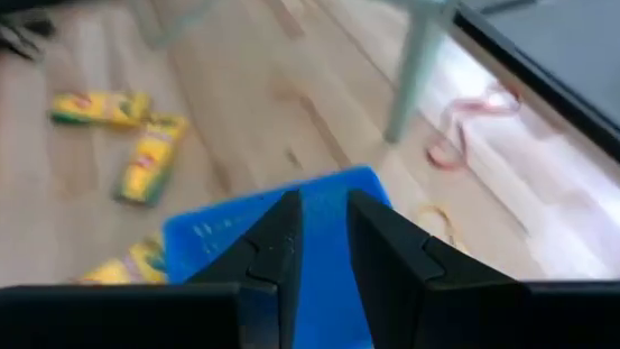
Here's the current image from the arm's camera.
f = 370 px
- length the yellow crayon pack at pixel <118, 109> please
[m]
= 0.098
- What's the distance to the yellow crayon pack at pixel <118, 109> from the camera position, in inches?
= 14.2
